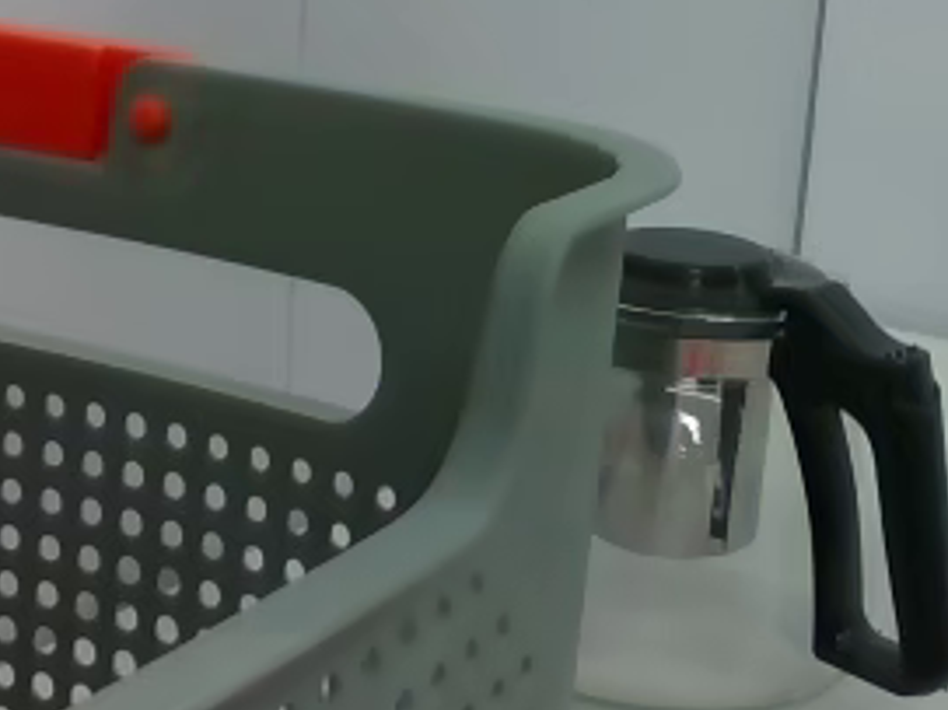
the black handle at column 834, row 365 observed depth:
56 centimetres
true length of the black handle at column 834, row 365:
11 centimetres
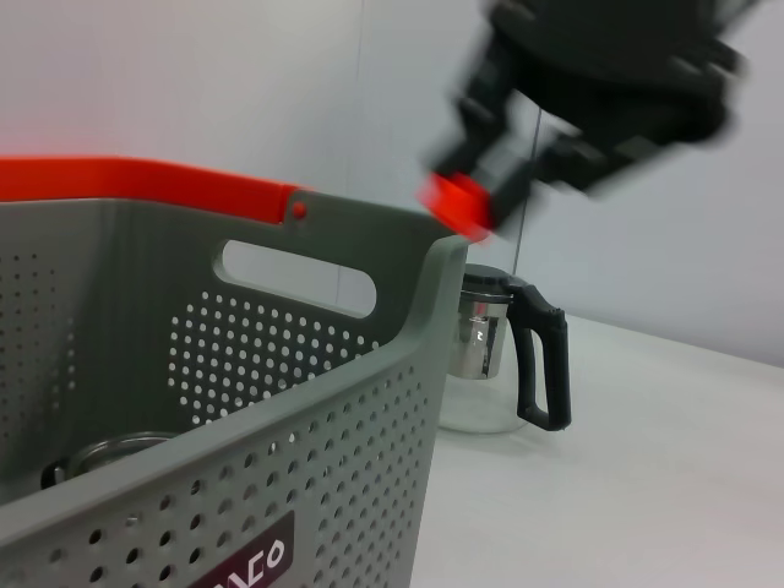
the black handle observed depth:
55 centimetres
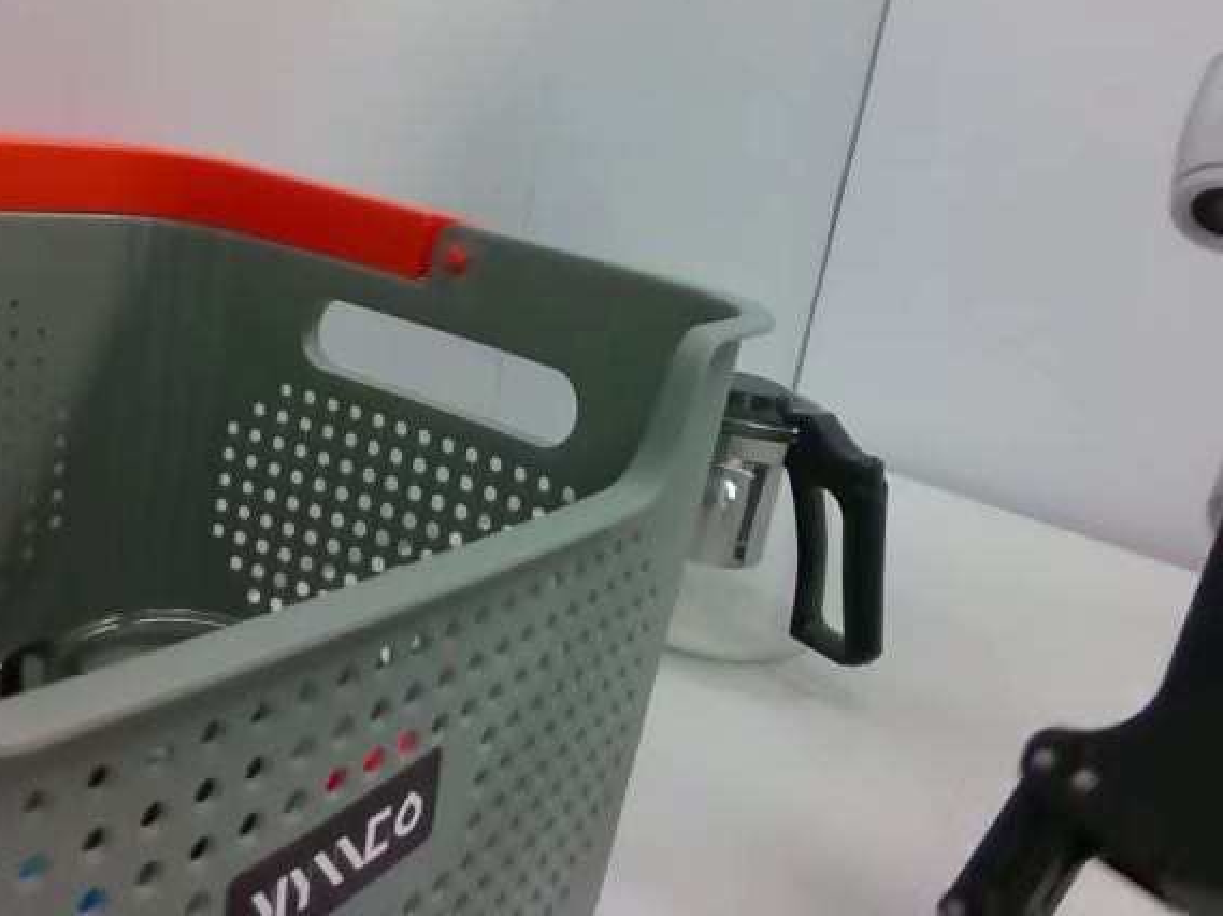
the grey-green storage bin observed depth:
48 centimetres
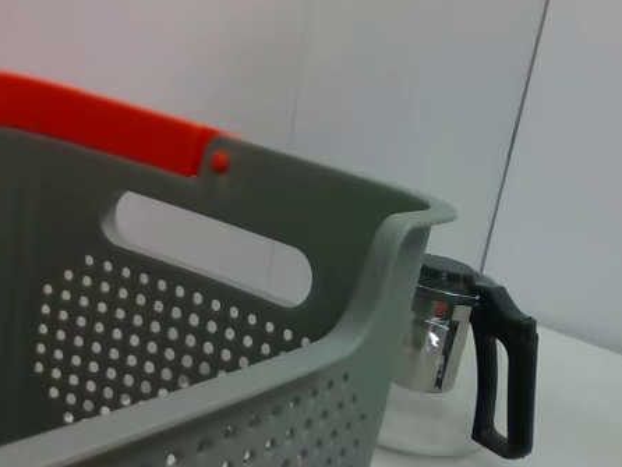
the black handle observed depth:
53 centimetres
